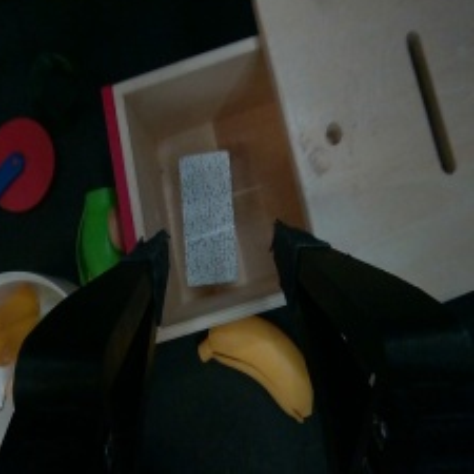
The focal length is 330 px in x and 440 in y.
<question>Determine the physical width of the grey block. Answer in centimetres. Round it. Leave out the unit.</question>
<answer>4</answer>
<question>how far away is the grey block from the camera in this shot
Answer in centimetres. Round it. Leave out the unit.</question>
<answer>24</answer>
<question>For this image, determine the depth of the open wooden box. Answer in centimetres. Round it. Leave out the unit.</question>
<answer>28</answer>
